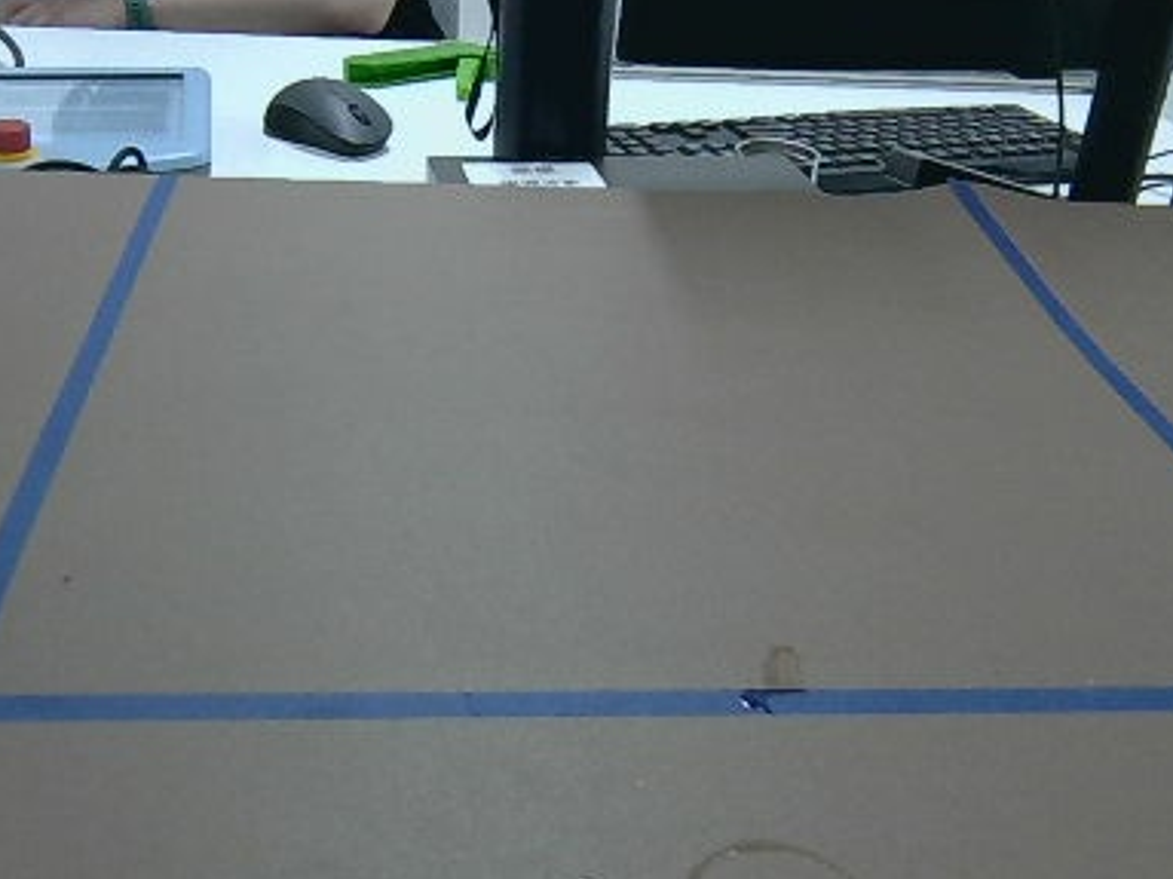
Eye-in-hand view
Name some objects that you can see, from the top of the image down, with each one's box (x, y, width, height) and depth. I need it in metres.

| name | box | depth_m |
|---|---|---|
| bright green object | [343, 40, 141, 46] | 1.213 |
| black computer mouse | [263, 77, 129, 82] | 1.034 |
| black keyboard | [606, 104, 475, 89] | 1.032 |

